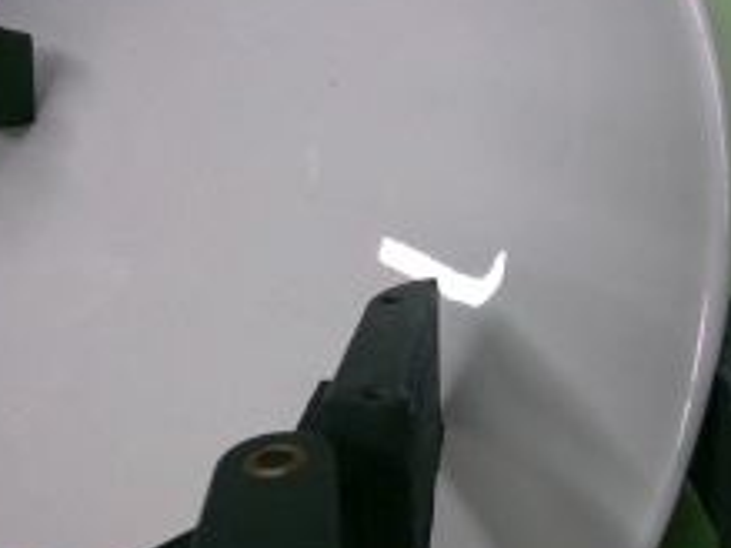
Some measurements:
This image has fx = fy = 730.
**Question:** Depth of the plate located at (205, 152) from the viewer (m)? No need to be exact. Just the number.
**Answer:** 0.16

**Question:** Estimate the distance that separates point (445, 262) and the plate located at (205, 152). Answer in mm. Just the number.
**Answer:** 75

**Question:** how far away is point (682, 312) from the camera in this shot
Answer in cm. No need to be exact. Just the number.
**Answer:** 7

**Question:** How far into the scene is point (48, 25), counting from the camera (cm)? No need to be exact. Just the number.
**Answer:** 19

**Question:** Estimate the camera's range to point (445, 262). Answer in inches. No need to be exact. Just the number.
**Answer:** 4

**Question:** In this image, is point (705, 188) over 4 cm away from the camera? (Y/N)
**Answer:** Y

